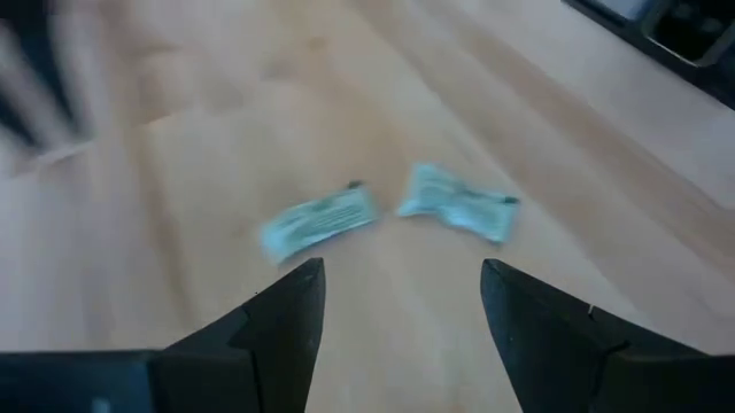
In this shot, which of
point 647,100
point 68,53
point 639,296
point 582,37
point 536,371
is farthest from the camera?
point 68,53

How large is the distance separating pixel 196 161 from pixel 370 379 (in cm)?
16.4

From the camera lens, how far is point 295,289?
0.271ft

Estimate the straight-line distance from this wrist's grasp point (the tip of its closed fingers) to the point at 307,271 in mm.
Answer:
30

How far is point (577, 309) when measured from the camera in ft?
0.241

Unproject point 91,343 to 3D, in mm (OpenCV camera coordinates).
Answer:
(-133, 64, 176)

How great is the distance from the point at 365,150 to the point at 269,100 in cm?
8.2

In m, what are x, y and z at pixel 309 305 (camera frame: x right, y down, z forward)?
(-0.014, 0.022, 0.086)

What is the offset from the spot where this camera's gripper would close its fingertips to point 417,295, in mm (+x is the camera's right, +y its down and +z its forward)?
(12, 21, 67)

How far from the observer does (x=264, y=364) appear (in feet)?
0.200

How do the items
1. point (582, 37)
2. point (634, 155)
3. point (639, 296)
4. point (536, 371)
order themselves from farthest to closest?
point (582, 37), point (634, 155), point (639, 296), point (536, 371)

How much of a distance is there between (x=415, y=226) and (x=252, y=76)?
167 mm

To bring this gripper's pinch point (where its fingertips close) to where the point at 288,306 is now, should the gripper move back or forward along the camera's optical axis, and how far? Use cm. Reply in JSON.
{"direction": "back", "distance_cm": 3.6}

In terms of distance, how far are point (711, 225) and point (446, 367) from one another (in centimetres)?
15.3

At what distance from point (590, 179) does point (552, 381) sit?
0.164 meters

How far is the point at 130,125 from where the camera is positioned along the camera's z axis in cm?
24.9

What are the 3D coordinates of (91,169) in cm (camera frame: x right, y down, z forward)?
(-17.6, -2.6, 23.2)

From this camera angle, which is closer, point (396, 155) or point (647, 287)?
point (647, 287)

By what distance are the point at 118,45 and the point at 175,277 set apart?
0.736ft

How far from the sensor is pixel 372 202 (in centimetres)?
20.5

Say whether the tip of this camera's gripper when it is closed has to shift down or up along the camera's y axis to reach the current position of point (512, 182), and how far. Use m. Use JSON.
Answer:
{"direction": "up", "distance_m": 0.034}

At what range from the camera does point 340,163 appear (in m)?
0.220

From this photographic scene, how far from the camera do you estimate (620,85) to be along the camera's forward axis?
0.237m

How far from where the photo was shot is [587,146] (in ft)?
0.704

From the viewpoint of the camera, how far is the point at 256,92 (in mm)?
257

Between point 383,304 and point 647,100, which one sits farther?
point 647,100

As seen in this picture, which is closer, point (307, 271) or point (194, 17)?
point (307, 271)
